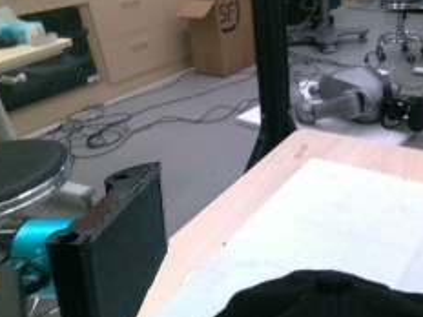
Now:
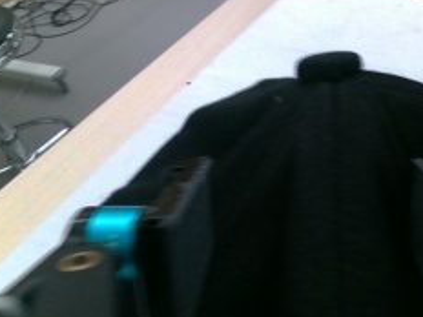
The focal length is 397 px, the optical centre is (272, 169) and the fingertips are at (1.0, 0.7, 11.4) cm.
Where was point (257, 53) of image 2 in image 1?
[278, 221]
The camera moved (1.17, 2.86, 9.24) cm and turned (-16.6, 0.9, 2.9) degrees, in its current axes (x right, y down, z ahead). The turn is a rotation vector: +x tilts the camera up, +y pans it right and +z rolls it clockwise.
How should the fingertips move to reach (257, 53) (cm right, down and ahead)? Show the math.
Match in image 1: (278, 221)
Lens distortion: small
Without the rotation = (278, 221) rotated by (16.6, -0.9, -2.9) degrees = (271, 105)
Shift in y = 105 - 53 = 52 px
Pixels from centre = 105 - 169 = -64 px
Depth = (focal length * move down - pixels from centre * move ahead) / shift = (397 * 2.86 - (-64) * 9.24) / 52 = (1135.42 - (-591.36)) / 52 = 1726.78 / 52 = 33.2 cm
Right of the camera = (x - centre x) * depth / focal length = (257 - 272) * 33.2 / 397 = -1.3 cm
Down from the camera = (y - centre y) * depth / focal length = (53 - 169) * 33.2 / 397 = -9.7 cm
From the fingertips = (right, down, depth) - fingertips = (-1.3, -9.7, 33.2) - (1.0, 0.7, 11.4) = (-2.3, -10.4, 21.8) cm
Between the fingers? no
